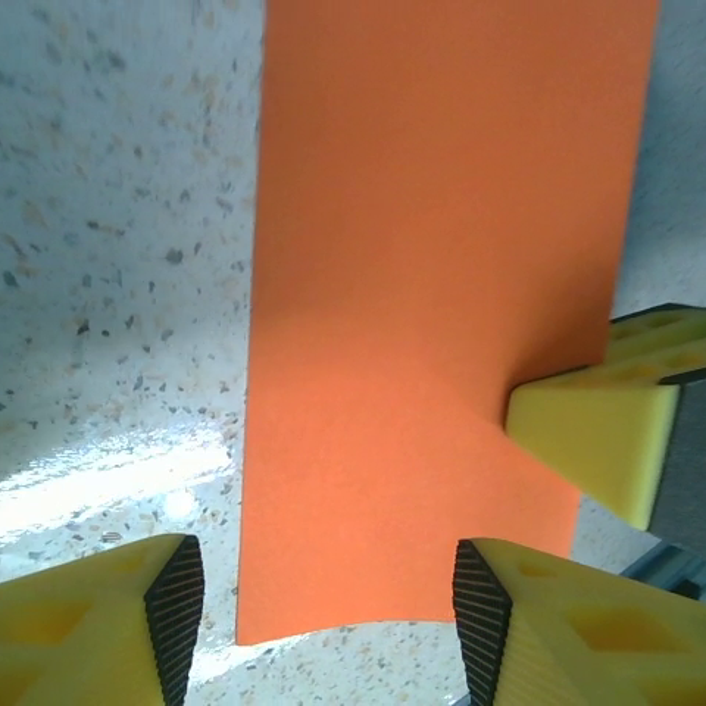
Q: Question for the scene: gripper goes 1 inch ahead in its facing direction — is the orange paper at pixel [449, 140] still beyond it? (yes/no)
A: Yes.
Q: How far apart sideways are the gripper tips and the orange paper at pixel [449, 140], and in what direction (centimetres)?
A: Close to 3 centimetres to the right.
